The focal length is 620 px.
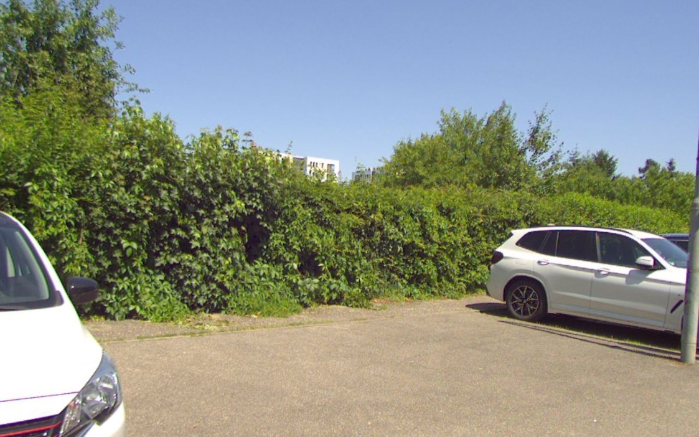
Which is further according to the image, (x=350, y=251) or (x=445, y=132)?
(x=445, y=132)

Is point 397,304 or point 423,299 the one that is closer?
point 397,304

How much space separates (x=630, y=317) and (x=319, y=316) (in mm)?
4761

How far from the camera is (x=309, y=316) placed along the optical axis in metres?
9.18

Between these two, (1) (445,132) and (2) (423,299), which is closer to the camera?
(2) (423,299)

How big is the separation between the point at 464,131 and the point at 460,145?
36.1 inches

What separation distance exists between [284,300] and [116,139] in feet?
11.4

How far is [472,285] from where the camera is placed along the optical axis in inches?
562

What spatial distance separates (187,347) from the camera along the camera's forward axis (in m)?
6.39

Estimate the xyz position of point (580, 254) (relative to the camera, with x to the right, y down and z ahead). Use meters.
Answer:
(3.94, 0.62, 11.13)

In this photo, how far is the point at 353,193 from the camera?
461 inches

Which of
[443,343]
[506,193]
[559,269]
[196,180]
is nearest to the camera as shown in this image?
[443,343]

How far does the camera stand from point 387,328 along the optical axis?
28.6 ft

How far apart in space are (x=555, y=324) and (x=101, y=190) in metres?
7.34

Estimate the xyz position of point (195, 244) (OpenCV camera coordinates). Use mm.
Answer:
(-2191, 358, 8625)

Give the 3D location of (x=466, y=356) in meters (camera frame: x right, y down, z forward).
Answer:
(1.35, 1.56, 7.35)

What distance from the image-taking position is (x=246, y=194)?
31.3 feet

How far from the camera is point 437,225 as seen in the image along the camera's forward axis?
12.8 m

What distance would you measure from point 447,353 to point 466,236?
656cm

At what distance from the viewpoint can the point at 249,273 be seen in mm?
9474

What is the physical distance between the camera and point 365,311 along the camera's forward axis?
10178 millimetres

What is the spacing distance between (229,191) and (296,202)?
4.68 feet

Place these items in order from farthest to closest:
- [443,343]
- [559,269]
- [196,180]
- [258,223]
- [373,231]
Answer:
[373,231], [559,269], [258,223], [196,180], [443,343]
